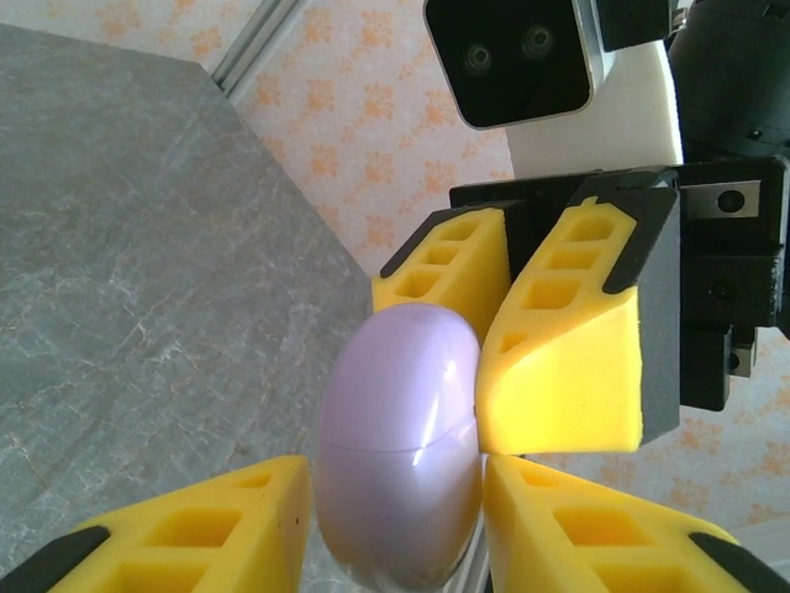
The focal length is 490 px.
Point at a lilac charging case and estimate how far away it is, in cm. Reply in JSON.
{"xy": [399, 488], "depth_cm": 7.6}
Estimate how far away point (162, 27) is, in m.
0.615
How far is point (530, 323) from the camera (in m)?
0.094
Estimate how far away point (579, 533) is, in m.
0.068
